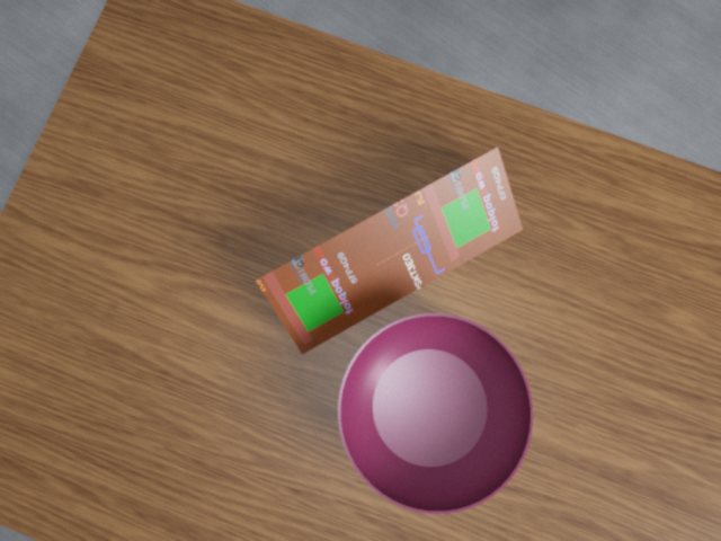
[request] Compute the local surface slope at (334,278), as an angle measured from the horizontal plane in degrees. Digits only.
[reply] 37
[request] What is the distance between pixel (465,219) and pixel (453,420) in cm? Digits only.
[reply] 12
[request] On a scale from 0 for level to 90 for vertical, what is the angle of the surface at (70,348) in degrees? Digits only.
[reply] 0
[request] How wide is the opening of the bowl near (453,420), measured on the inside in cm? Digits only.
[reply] 10
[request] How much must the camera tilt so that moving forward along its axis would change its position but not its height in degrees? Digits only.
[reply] 81
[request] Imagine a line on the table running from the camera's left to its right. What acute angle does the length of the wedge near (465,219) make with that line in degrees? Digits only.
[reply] 29
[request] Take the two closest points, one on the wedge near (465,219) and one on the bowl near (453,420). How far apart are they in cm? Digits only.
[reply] 2
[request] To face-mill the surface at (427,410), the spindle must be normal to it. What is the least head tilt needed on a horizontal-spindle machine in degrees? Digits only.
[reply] 90
